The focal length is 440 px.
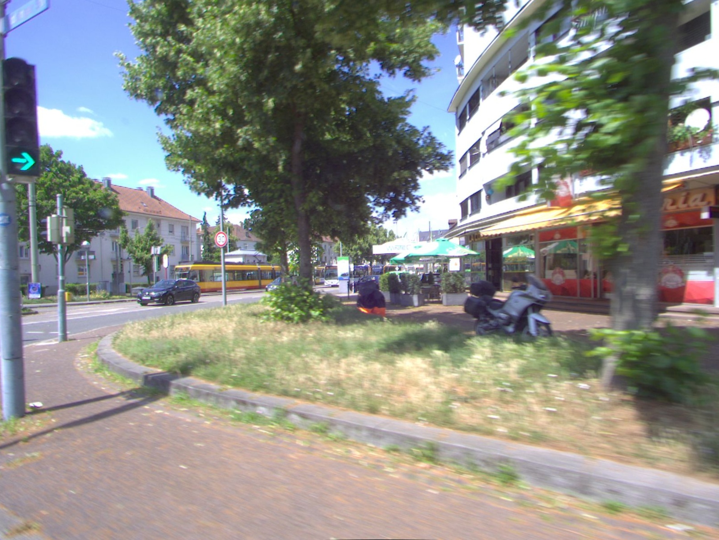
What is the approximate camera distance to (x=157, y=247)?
40481 millimetres

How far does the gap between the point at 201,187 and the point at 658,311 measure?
387 inches

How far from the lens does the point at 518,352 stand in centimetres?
527

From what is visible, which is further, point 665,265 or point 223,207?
point 223,207

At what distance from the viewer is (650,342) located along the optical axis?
3610mm

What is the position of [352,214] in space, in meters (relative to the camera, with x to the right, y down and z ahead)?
(-0.20, -1.48, 12.32)

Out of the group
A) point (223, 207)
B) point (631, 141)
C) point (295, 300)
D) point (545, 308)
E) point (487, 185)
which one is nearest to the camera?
point (631, 141)

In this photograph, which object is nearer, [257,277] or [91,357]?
[91,357]

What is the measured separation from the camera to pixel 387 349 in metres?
6.29

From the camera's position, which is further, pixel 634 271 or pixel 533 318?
pixel 533 318

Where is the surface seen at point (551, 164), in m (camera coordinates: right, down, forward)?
(1.93, -1.01, 4.35)

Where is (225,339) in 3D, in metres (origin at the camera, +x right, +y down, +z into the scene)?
(-2.35, 1.18, 7.88)

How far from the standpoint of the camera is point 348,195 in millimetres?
11647

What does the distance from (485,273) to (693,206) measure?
11.9 meters

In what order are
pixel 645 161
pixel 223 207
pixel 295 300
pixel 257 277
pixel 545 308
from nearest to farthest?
pixel 645 161 → pixel 545 308 → pixel 295 300 → pixel 223 207 → pixel 257 277

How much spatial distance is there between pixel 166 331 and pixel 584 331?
899 cm

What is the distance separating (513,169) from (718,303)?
11.3 m

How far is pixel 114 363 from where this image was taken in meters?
6.33

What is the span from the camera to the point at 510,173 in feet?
12.4

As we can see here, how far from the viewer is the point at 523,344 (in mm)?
6182

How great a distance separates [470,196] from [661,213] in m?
22.8

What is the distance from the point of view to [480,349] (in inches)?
224

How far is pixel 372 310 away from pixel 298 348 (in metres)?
8.03
